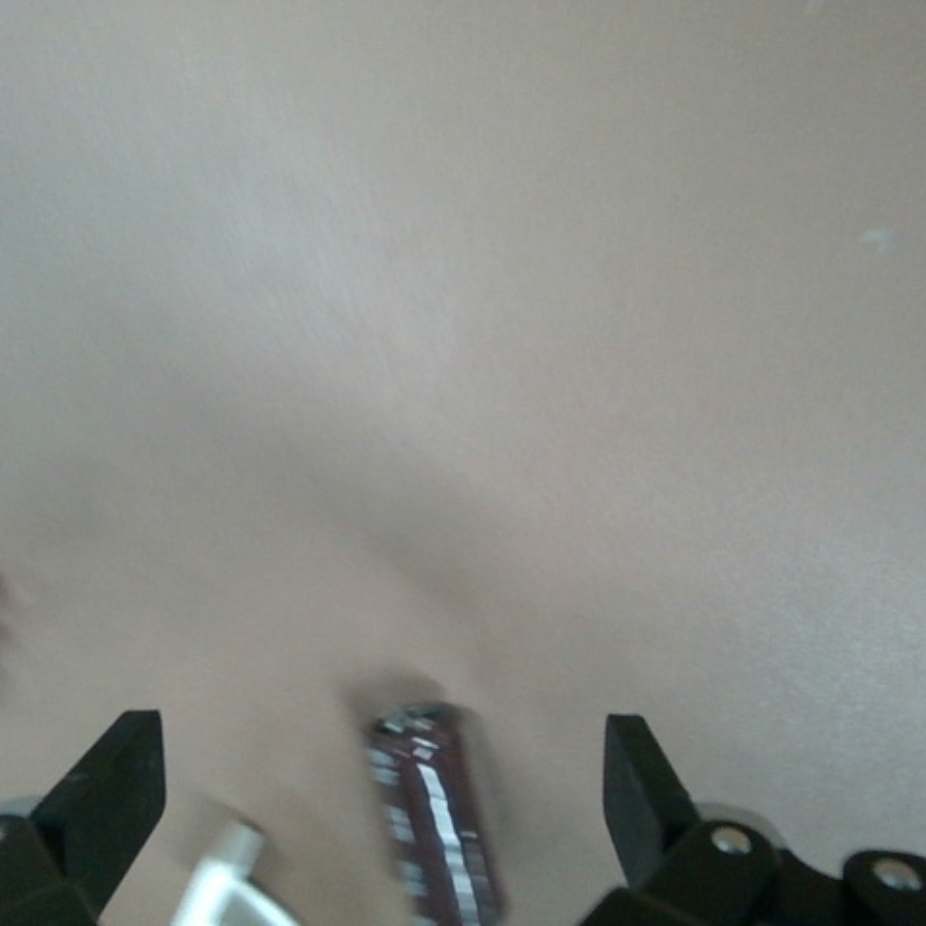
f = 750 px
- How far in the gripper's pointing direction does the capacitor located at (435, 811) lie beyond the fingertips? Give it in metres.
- Around 0.043 m.
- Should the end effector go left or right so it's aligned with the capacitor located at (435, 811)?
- Right.
